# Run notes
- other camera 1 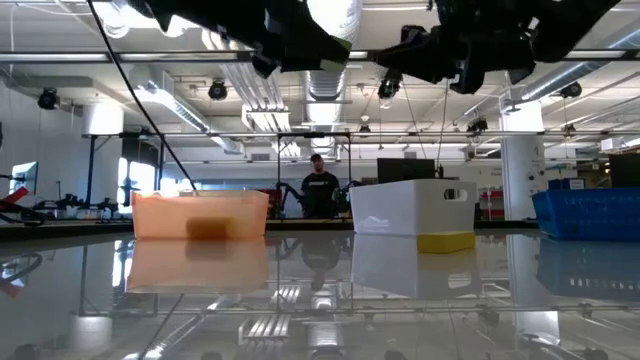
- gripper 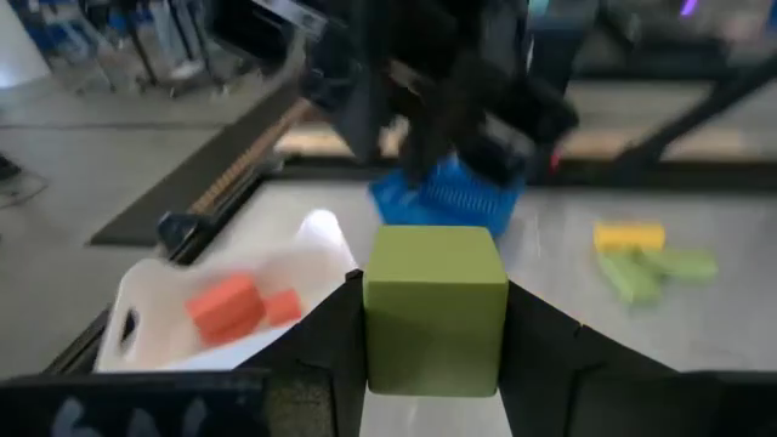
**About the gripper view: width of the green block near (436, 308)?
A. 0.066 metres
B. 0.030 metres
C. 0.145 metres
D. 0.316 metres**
B.

